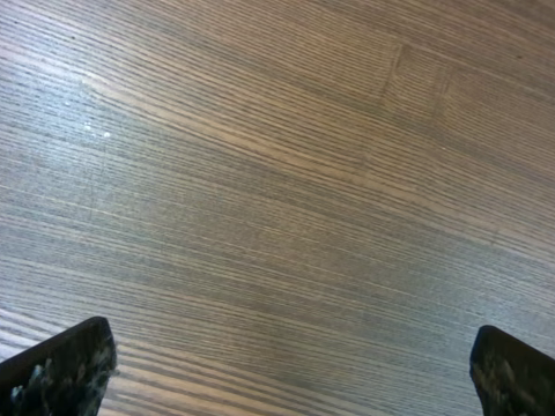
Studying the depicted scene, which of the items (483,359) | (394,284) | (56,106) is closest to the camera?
(483,359)

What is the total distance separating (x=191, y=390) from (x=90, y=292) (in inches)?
3.13

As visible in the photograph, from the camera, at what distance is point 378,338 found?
0.232 metres

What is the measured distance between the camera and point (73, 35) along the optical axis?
209 mm

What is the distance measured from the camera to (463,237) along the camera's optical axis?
0.237 meters

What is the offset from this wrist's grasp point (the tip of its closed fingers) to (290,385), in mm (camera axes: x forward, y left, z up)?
(131, -4, -73)

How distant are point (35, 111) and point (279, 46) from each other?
13.9 centimetres

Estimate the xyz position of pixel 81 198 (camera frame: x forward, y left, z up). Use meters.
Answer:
(0.211, 0.107, 0.005)

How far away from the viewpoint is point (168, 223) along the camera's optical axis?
21.6cm

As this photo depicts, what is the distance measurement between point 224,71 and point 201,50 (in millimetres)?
17

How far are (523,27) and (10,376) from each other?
1.020ft

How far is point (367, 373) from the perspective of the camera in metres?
0.231

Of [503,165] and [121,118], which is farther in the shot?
[503,165]

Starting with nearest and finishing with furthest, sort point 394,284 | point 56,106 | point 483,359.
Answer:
1. point 483,359
2. point 56,106
3. point 394,284

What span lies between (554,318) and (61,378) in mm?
292

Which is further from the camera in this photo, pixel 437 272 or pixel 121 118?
pixel 437 272

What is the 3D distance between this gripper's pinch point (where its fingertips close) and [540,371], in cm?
5.3

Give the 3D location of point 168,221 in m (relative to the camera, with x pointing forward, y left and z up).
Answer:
(0.216, 0.062, -0.008)

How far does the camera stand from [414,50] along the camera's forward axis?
0.759ft

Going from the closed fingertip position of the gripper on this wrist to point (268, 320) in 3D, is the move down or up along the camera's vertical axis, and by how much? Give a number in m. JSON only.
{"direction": "down", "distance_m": 0.033}

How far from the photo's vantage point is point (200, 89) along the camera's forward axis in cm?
21.7

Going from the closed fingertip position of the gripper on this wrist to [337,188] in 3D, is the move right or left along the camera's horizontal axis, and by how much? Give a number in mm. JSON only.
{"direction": "right", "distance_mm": 32}

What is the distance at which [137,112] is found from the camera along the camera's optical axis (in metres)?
0.213

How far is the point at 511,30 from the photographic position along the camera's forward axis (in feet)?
0.784

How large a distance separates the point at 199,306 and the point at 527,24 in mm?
279

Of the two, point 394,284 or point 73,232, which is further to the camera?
point 394,284

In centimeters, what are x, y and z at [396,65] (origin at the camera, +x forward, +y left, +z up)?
(23.0, -7.4, 8.9)
